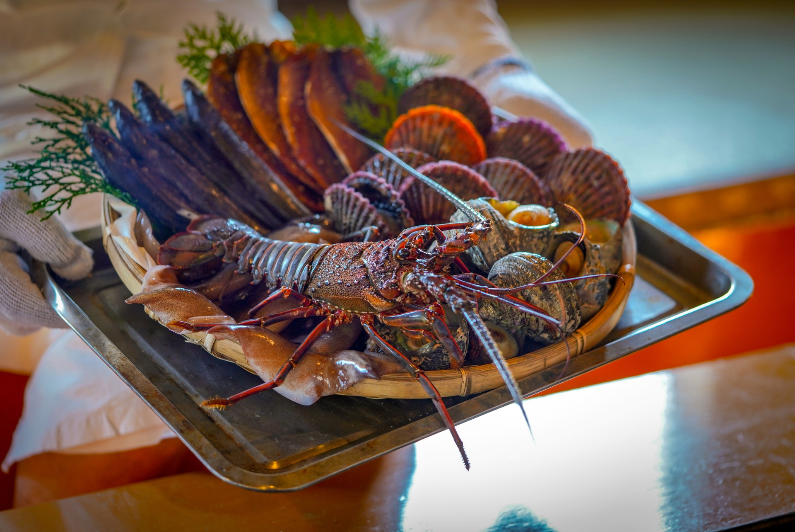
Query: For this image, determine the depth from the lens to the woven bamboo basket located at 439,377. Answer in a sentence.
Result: In this image, the depth of the woven bamboo basket located at 439,377 is roughly 63.5 centimeters.
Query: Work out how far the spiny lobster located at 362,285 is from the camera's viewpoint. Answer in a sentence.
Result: The spiny lobster located at 362,285 lies at roughly 66.9 centimeters from the camera.
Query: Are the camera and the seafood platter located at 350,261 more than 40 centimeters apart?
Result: yes
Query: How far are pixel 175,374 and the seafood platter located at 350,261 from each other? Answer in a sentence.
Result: The Euclidean distance from pixel 175,374 to the seafood platter located at 350,261 measures 16.4 centimeters.
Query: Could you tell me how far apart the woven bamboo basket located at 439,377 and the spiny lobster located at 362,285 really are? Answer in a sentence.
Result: The distance of the woven bamboo basket located at 439,377 from the spiny lobster located at 362,285 is about 9.5 centimeters.
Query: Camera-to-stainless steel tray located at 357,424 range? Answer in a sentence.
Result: The depth of the stainless steel tray located at 357,424 is 63.8 centimeters.
